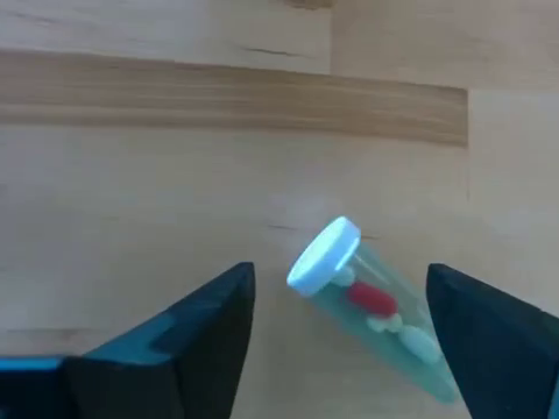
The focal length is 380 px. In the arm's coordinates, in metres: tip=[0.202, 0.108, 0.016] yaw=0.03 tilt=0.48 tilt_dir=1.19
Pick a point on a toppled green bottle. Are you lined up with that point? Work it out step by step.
Toppled green bottle: at (375, 309)
Spot straight below the gripper: (340, 277)
Error right in the image: about 0.015 m
Error up in the image: about -0.011 m
Image right, in the arm's axes = (cos(yaw), sin(yaw)) = (cos(0.03), sin(0.03)) = (1.000, 0.030)
Image up, in the arm's axes = (-sin(yaw), cos(yaw)) = (-0.030, 1.000)
Move = error right * image right + error up * image up = 0.015 * (1.000, 0.030) + (-0.011) * (-0.030, 1.000) = (0.015, -0.011) m
Goal = tip + move = (0.202, 0.108) + (0.015, -0.011) = (0.217, 0.097) m
Length of the move = sqrt(0.015^2 + (-0.011)^2) = 0.019 m
Lined up (within 0.02 m)? 0.019 < 0.02, so yes
